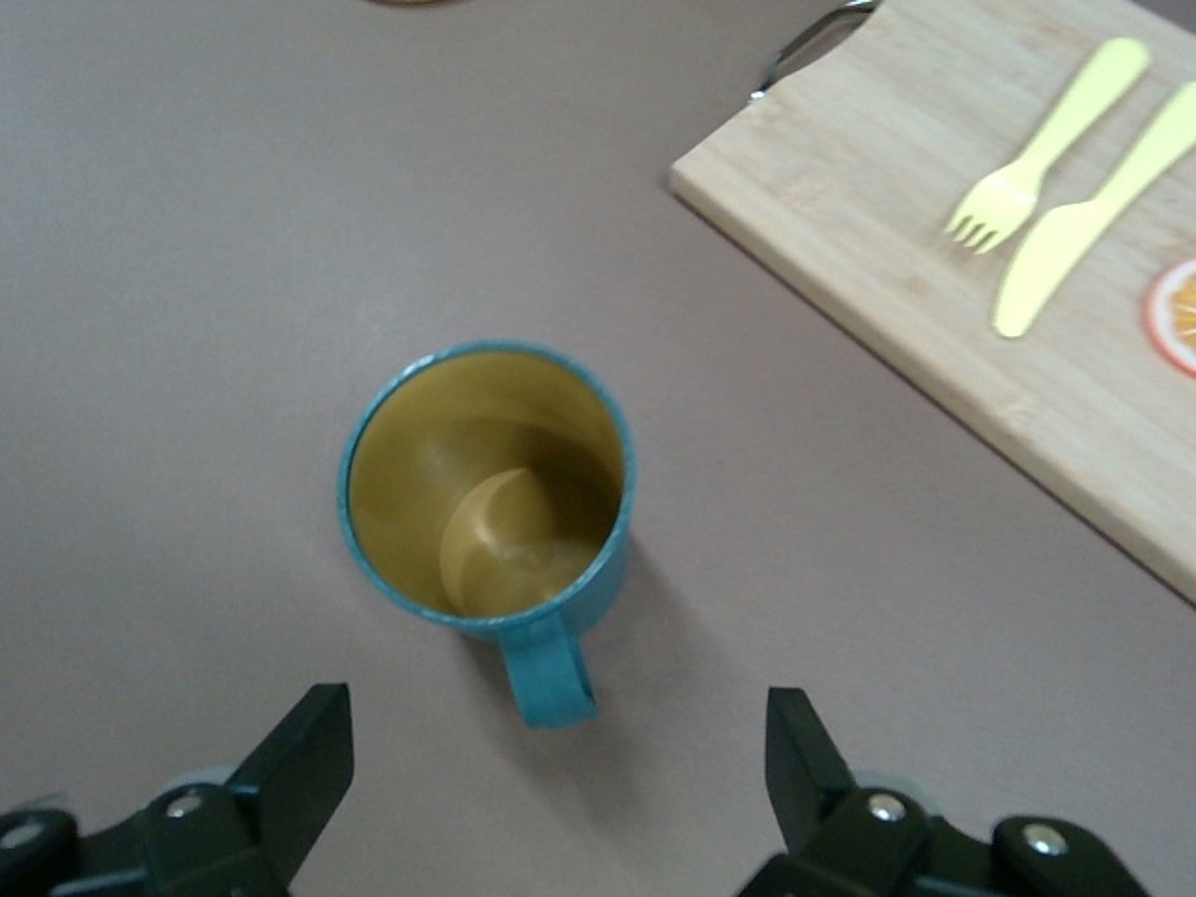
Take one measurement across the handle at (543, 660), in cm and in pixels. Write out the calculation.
Actual size ~ 3.0 cm
Edges: (530, 622), (565, 725)
Apparent size = sqrt((565 - 530)**2 + (725 - 622)**2) = 109 px
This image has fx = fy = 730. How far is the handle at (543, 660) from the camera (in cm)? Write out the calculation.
Depth = focal length * actual size / apparent size = 730 * 3.0 / 109 = 20.1 cm
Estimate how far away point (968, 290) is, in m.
0.306
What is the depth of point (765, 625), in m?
0.275
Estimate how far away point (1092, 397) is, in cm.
28.6
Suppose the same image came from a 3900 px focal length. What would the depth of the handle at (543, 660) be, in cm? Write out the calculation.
Depth = focal length * actual size / apparent size = 3900 * 3.0 / 109 = 107.3 cm
